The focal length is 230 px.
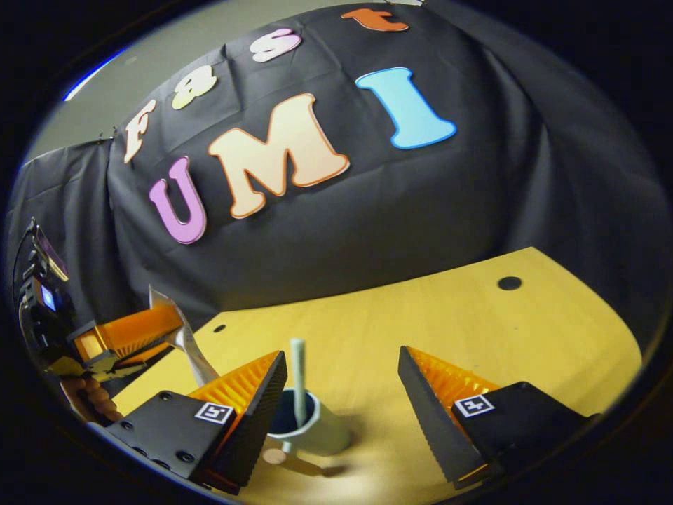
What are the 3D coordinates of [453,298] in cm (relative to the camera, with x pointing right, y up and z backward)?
(21.9, -9.6, -37.0)

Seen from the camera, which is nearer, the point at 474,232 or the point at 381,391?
the point at 381,391

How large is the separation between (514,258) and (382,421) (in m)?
0.464

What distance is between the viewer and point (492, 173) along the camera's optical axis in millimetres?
434

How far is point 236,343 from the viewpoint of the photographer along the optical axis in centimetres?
49.1

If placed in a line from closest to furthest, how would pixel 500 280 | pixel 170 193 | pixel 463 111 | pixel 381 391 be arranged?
pixel 381 391, pixel 500 280, pixel 463 111, pixel 170 193

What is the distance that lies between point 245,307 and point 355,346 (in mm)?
526

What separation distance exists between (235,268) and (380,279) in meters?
0.460

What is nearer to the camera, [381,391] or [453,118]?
[381,391]

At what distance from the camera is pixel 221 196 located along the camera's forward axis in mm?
613

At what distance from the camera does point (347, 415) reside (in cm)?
20.6

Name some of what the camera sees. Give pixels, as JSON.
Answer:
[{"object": "toothbrush", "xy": [297, 379]}]

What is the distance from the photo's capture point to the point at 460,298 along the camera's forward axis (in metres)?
0.360

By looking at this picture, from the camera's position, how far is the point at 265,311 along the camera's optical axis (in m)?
0.653

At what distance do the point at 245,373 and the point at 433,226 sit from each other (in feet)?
1.724

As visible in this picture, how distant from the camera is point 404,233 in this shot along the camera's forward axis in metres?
0.536

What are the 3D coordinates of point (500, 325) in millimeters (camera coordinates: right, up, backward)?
(239, -120, -247)

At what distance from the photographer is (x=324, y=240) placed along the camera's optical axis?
58.9 cm
